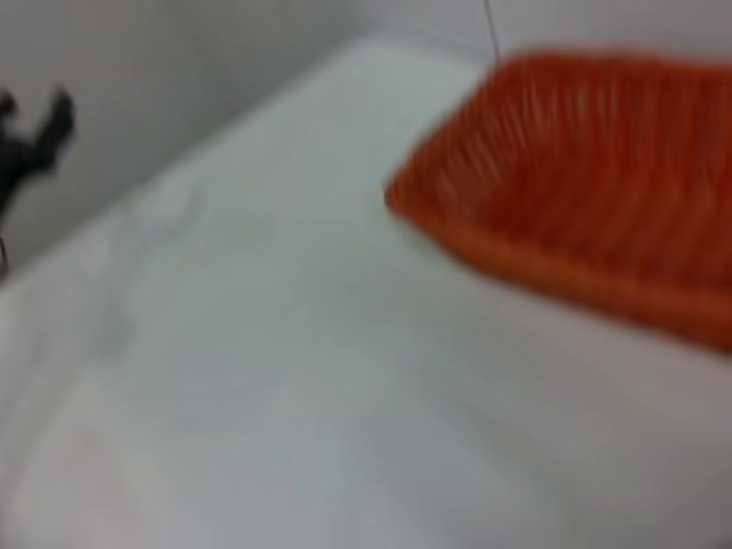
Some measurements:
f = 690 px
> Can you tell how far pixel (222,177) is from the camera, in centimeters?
70.7 cm
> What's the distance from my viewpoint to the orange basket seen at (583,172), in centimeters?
55.2 cm
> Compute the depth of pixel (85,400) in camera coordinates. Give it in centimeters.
56.9 cm
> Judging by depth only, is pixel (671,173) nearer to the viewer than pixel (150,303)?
yes
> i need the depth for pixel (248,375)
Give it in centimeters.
52.6 cm
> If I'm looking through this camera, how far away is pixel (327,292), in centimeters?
55.4 cm
